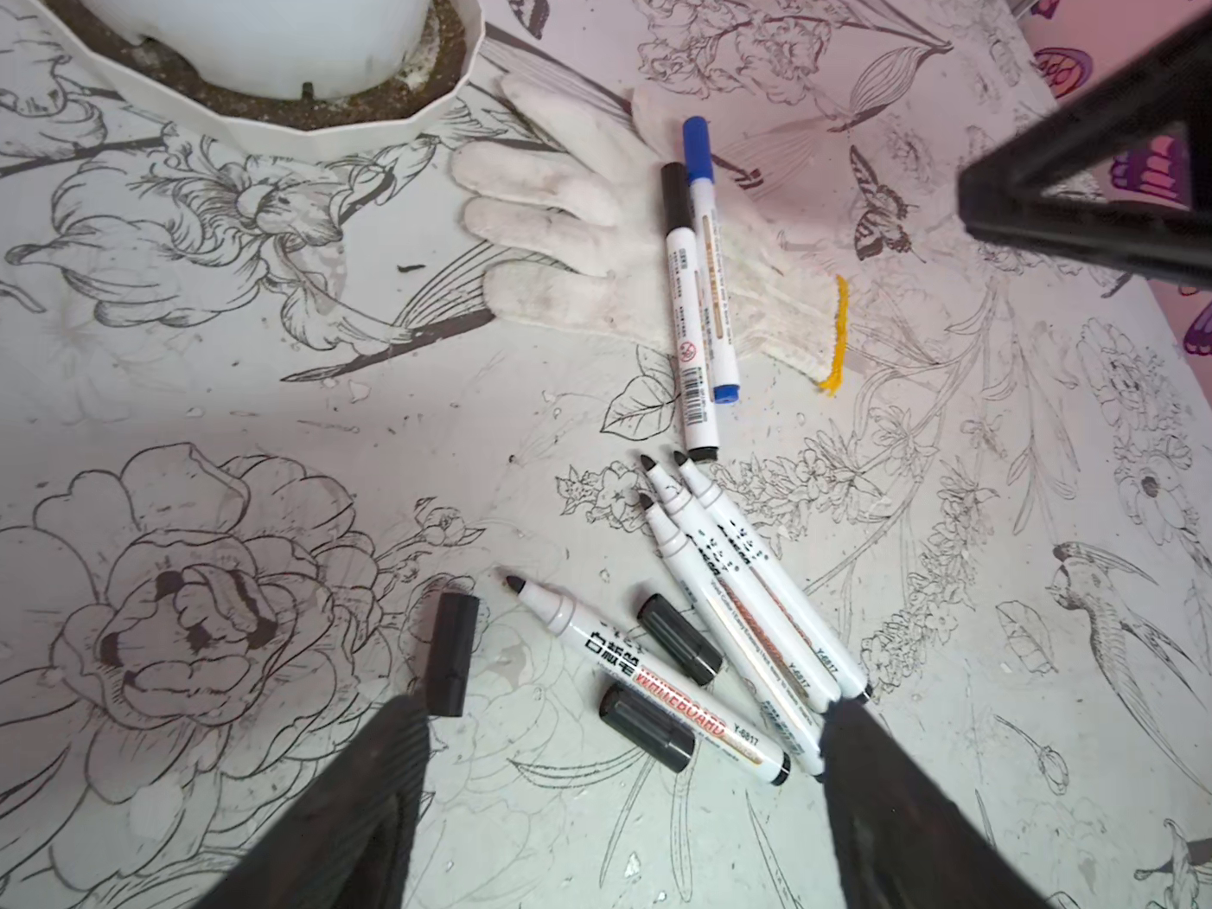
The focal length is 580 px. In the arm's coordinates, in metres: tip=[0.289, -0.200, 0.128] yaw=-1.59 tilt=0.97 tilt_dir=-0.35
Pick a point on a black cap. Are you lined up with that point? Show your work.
Black cap: at (630, 712)
Going straight down, the gripper lands at: (473, 708)
Offset right in the picture ≈ 0.052 m
Offset up in the picture ≈ -0.001 m
Picture right, in the arm's axes = (cos(yaw), sin(yaw)) = (cos(-1.59), sin(-1.59)) = (-0.019, -1.000)
Picture up, in the arm's axes = (-sin(yaw), cos(yaw)) = (1.000, -0.019)
Move = offset right × picture right + offset up × picture up = 0.052 × (-0.019, -1.000) + (-0.001) × (1.000, -0.019) = (-0.002, -0.052) m
Goal = tip + move = (0.289, -0.200) + (-0.002, -0.052) = (0.287, -0.252) m
Distance to move = √((-0.002)² + (-0.052)²) = 0.052 m
Lined up (within 0.02 m)? 0.052 ≥ 0.02, so no
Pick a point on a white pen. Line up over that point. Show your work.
White pen: at (566, 615)
Going straight down, the gripper lands at: (473, 708)
Offset right in the picture ≈ 0.026 m
Offset up in the picture ≈ 0.028 m
Picture right, in the arm's axes = (cos(yaw), sin(yaw)) = (cos(-1.59), sin(-1.59)) = (-0.019, -1.000)
Picture up, in the arm's axes = (-sin(yaw), cos(yaw)) = (1.000, -0.019)
Move = offset right × picture right + offset up × picture up = 0.026 × (-0.019, -1.000) + 0.028 × (1.000, -0.019) = (0.028, -0.027) m
Goal = tip + move = (0.289, -0.200) + (0.028, -0.027) = (0.317, -0.227) m
Distance to move = √(0.028² + (-0.027)²) = 0.039 m
Lined up to begin with (within 0.02 m)? 0.039 ≥ 0.02, so no
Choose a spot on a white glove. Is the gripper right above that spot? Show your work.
White glove: at (607, 236)
Going straight down, the gripper lands at: (473, 708)
Offset right in the picture ≈ 0.038 m
Offset up in the picture ≈ 0.184 m
Picture right, in the arm's axes = (cos(yaw), sin(yaw)) = (cos(-1.59), sin(-1.59)) = (-0.019, -1.000)
Picture up, in the arm's axes = (-sin(yaw), cos(yaw)) = (1.000, -0.019)
Move = offset right × picture right + offset up × picture up = 0.038 × (-0.019, -1.000) + 0.184 × (1.000, -0.019) = (0.183, -0.041) m
Goal = tip + move = (0.289, -0.200) + (0.183, -0.041) = (0.472, -0.241) m
Distance to move = √(0.183² + (-0.041)²) = 0.188 m
Lined up (within 0.02 m)? 0.188 ≥ 0.02, so no
